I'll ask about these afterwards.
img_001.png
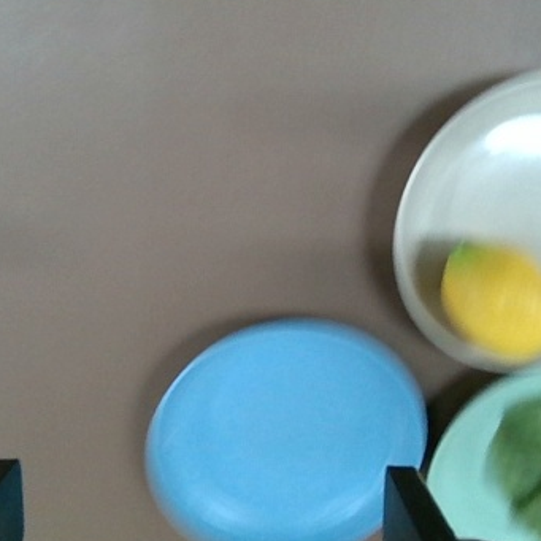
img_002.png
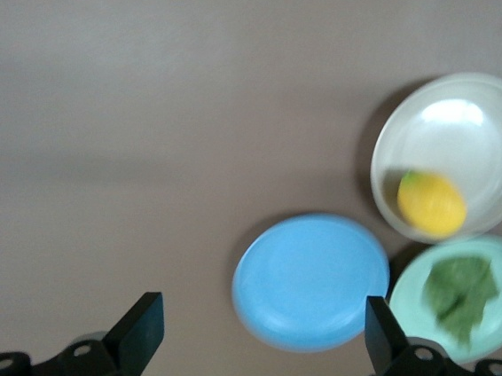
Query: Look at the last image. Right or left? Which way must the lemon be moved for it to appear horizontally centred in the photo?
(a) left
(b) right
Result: (a) left
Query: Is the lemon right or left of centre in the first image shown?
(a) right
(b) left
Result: (a) right
